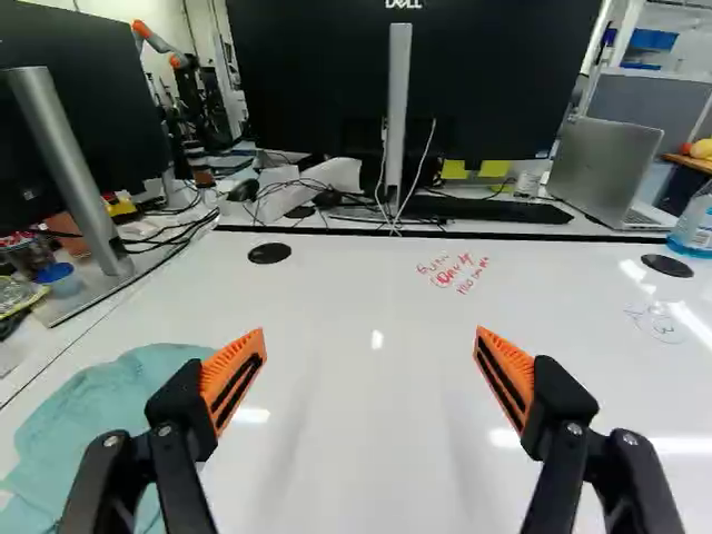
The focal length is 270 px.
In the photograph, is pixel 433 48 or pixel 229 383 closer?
pixel 229 383

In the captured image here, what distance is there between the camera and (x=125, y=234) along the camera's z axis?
2.238 feet

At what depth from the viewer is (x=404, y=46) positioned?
1.585ft

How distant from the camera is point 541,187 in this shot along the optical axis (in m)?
0.925

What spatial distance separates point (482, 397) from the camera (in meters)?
0.303

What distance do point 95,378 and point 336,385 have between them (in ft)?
0.832

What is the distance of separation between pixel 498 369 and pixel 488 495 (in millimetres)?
162

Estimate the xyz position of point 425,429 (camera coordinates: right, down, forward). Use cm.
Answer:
(6.1, 15.7, 27.2)

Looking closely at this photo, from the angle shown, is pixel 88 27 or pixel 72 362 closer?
pixel 72 362

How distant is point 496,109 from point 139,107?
0.816 meters

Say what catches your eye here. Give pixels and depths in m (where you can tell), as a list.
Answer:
- round black cable cover (268, 253)
- black keyboard (490, 208): 0.692 m
- opened silver laptop (601, 166): 0.666 m

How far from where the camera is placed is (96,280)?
0.473 m

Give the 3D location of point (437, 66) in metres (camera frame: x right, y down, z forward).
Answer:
(0.151, -0.443, 0.552)

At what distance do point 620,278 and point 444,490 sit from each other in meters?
0.526

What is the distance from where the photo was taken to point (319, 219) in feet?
2.274

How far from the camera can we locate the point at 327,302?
43.6cm

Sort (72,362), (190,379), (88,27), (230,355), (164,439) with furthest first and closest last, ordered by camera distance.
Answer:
(88,27), (72,362), (230,355), (190,379), (164,439)

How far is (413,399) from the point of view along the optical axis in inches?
11.76
